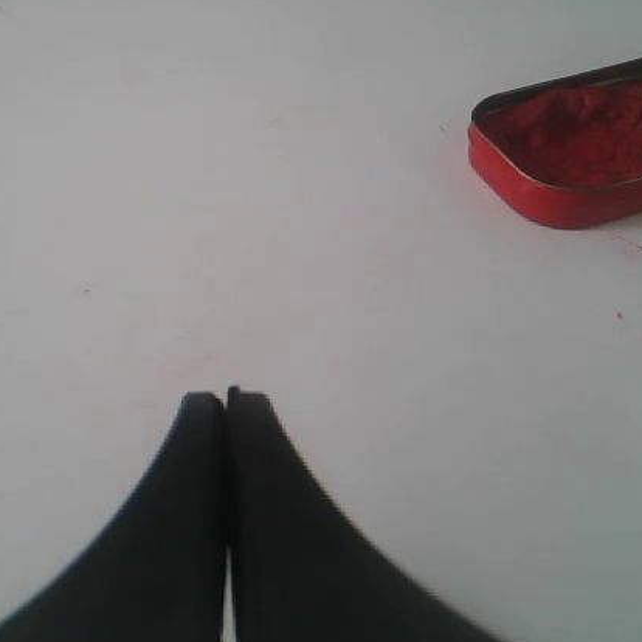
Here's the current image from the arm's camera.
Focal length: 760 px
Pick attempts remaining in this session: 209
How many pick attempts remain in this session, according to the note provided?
209 pick attempts

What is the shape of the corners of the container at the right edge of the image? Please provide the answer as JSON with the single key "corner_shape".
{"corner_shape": "rounded"}

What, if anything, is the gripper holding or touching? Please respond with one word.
Nothing

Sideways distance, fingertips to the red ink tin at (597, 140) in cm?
20.5 right

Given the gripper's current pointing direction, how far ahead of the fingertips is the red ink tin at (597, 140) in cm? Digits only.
30.6

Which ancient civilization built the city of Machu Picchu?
The Inca civilization

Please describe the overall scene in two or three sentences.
The photo shows a pale, mostly bare surface marked with a few small specks. A red container with red material inside is partly visible at the upper right. The dark jaws of a gripper extend into view from the bottom.

